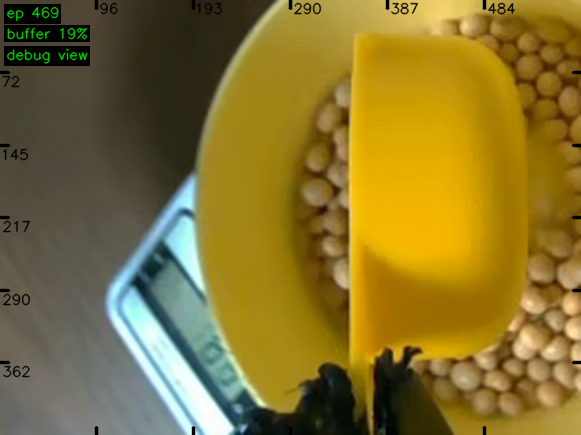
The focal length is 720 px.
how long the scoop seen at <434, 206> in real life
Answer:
I'd put the scoop seen at <434, 206> at 2.3 inches.
